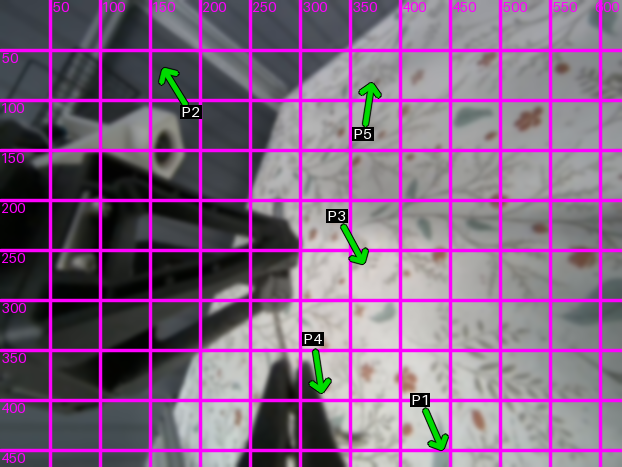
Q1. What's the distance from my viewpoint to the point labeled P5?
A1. ~37.0 cm

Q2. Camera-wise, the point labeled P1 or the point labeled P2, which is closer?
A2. the point labeled P1

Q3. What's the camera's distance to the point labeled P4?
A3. ~26.0 cm

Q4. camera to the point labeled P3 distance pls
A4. ~27.6 cm

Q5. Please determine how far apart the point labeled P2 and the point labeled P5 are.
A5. ~45.5 cm

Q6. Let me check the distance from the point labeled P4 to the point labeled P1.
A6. ~11.4 cm

